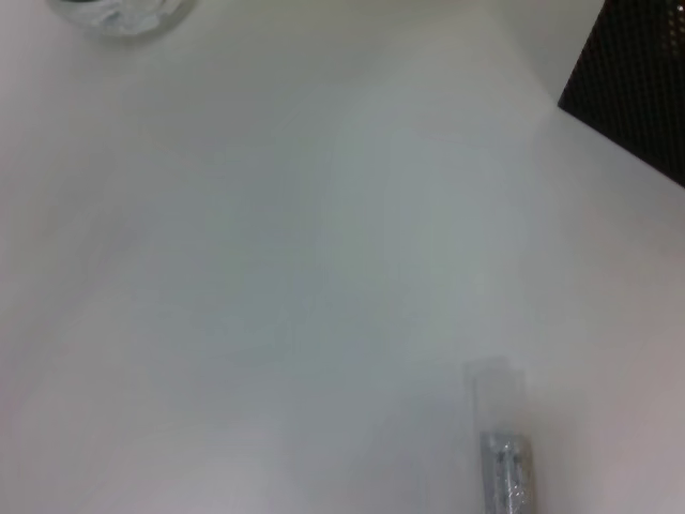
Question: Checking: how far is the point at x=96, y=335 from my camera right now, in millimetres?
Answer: 220

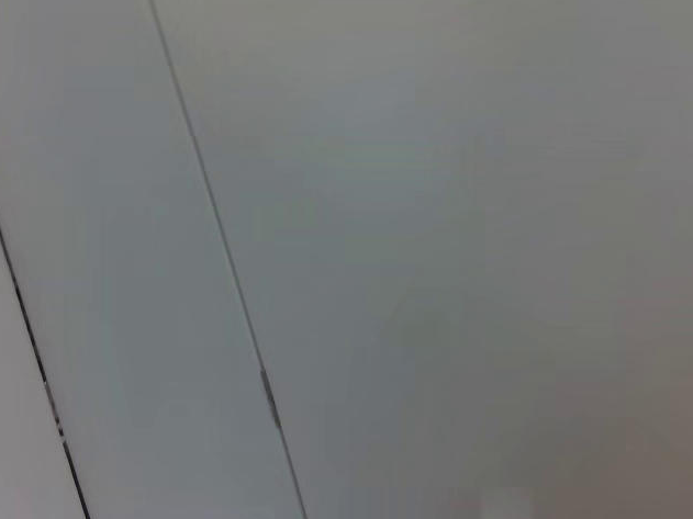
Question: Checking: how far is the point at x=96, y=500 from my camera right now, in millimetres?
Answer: 782

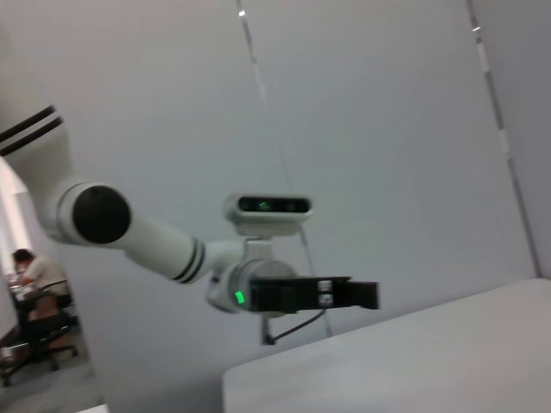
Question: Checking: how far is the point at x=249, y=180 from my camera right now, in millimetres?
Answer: 949

